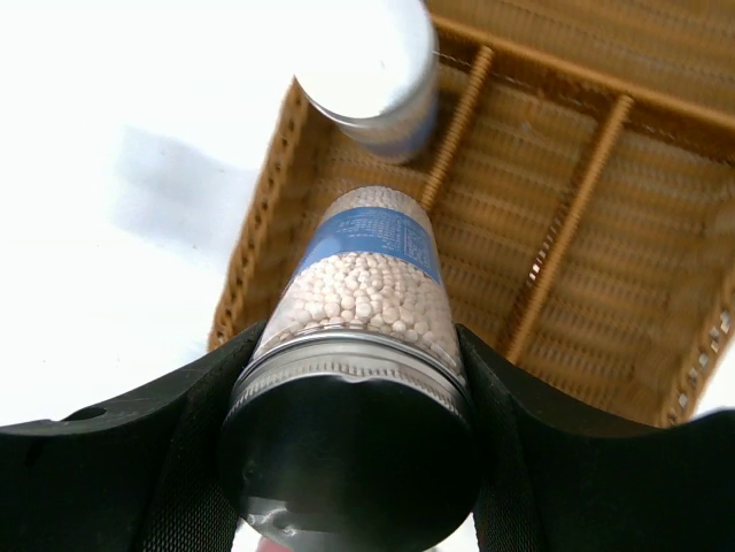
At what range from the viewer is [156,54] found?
358 mm

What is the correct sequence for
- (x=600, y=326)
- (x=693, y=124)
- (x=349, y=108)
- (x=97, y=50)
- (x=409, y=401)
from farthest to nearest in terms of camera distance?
(x=97, y=50) → (x=600, y=326) → (x=693, y=124) → (x=349, y=108) → (x=409, y=401)

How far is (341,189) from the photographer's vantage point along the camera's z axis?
336mm

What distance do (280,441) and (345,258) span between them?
0.057m

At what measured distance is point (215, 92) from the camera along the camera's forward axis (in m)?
0.353

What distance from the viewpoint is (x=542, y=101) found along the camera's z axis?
305 millimetres

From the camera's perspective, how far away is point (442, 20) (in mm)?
262

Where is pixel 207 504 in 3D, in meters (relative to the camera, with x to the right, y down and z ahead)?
(-0.037, 0.050, 0.096)

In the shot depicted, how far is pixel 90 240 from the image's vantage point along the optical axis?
15.16 inches

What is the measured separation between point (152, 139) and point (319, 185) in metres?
0.151

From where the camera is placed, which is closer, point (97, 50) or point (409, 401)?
point (409, 401)

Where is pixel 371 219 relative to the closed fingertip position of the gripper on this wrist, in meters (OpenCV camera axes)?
(0.004, -0.039, 0.015)

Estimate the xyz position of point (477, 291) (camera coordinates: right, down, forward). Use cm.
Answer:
(7.2, 1.4, 32.6)

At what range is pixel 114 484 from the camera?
0.206ft

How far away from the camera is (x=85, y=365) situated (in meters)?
0.398

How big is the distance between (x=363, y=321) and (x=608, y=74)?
0.949 ft

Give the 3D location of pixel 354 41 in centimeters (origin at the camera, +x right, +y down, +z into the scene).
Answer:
(-0.9, -9.1, 17.8)

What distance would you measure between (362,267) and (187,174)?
11.48 inches

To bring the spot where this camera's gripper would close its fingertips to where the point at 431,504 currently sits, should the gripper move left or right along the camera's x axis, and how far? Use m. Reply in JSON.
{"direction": "right", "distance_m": 0.017}

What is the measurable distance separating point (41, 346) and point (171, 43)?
0.954 ft

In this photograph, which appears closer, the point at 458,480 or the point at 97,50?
the point at 458,480

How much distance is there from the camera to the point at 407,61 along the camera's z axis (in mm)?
176

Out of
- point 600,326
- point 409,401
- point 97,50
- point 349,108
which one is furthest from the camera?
point 97,50

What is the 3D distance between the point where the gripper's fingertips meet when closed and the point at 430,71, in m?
0.109

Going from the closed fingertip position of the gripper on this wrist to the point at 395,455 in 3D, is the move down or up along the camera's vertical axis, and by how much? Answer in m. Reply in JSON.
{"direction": "down", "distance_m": 0.018}

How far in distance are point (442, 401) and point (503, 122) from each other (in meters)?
0.267

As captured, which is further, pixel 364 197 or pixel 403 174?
pixel 403 174
